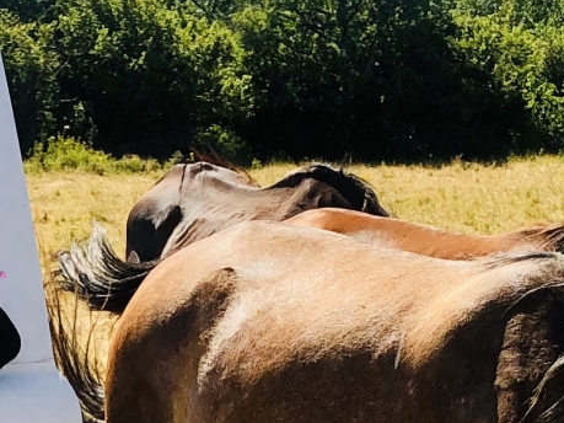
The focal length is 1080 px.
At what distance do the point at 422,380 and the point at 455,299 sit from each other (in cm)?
23

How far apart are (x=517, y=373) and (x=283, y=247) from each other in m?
1.14

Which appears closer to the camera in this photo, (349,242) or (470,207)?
(349,242)

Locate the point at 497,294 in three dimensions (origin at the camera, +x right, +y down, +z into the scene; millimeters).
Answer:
(534, 207, 2711)

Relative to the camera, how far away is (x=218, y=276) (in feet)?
11.5

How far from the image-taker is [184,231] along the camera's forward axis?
21.4 feet

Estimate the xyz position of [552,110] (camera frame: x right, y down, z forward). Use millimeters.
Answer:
(8793, -3290, 35780)

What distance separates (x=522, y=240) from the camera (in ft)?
12.7

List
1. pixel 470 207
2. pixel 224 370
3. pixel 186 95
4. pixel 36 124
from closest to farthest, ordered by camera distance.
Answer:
pixel 224 370
pixel 36 124
pixel 470 207
pixel 186 95

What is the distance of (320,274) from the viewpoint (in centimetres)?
324

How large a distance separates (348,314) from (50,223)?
1122 cm

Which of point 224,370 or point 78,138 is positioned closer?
point 224,370

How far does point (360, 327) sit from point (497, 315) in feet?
1.33

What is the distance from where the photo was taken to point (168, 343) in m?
3.50

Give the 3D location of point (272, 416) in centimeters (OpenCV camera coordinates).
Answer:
(-3, 57, 298)

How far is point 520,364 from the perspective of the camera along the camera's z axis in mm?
2569

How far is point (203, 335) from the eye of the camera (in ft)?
11.1

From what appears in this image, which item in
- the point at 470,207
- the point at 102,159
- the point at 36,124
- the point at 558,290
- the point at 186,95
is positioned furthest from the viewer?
the point at 186,95

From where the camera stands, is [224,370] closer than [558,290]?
No

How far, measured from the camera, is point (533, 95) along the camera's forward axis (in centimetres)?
3606

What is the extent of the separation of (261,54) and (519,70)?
28.4ft

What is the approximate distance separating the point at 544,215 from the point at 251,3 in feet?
112

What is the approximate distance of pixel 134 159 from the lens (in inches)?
1005
